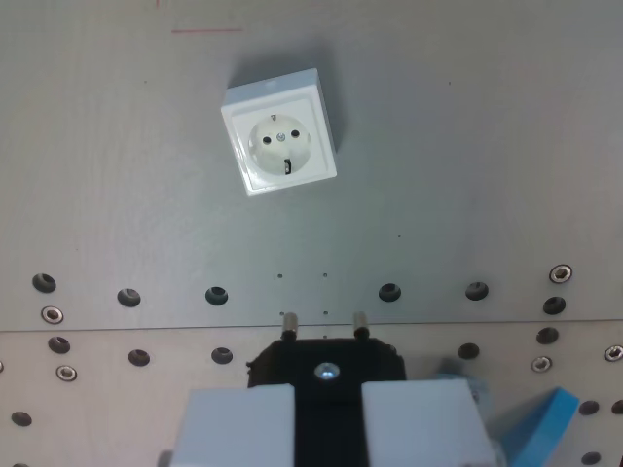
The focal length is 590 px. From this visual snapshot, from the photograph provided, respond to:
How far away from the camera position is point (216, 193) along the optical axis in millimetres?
438

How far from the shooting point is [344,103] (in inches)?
16.10

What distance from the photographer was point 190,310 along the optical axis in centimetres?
48.5

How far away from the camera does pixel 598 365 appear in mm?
518

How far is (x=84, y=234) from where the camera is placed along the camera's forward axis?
1.489 feet

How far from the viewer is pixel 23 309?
1.591 ft

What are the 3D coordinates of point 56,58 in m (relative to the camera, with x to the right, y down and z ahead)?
(-0.169, -0.121, 0.395)

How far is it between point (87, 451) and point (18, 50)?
14.27 inches

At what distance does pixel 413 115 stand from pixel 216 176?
14.7 cm

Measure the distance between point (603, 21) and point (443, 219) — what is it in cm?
16.7

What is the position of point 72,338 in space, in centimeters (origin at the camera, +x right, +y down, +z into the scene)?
(-19.9, 7.9, 49.7)

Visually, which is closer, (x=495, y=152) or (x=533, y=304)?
(x=495, y=152)

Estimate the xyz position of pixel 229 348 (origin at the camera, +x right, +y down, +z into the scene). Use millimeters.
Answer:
(-71, 90, 503)

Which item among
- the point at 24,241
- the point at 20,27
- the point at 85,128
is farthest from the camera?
the point at 24,241

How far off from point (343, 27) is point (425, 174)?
119 mm

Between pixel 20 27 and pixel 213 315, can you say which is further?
pixel 213 315

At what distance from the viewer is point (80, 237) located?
1.492ft

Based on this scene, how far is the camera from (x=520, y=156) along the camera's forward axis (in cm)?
42.9

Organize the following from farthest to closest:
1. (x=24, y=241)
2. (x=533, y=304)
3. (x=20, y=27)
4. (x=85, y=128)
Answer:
1. (x=533, y=304)
2. (x=24, y=241)
3. (x=85, y=128)
4. (x=20, y=27)

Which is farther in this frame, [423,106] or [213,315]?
[213,315]

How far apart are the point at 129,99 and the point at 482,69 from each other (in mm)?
238

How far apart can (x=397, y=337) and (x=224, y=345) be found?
5.74 inches

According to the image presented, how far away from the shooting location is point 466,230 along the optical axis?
456mm
